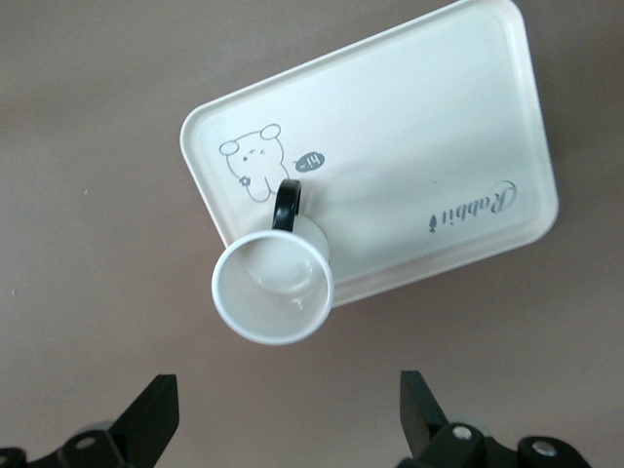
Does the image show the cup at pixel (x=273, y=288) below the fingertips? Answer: No
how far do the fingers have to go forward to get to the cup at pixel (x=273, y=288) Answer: 22 cm
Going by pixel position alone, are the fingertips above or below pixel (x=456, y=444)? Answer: Above
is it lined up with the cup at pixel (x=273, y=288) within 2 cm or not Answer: No
